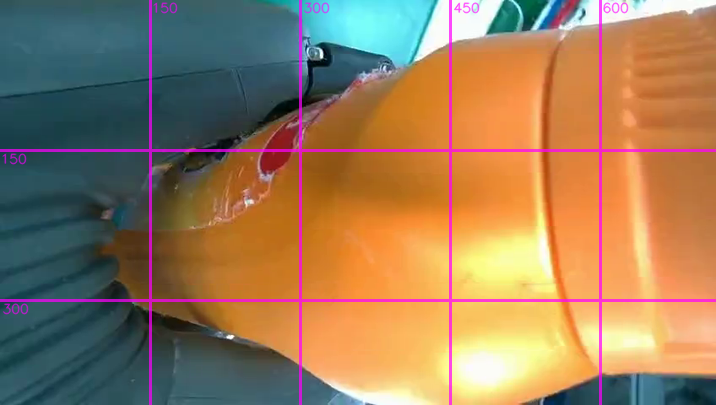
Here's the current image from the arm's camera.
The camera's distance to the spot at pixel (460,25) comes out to 36.2 inches.
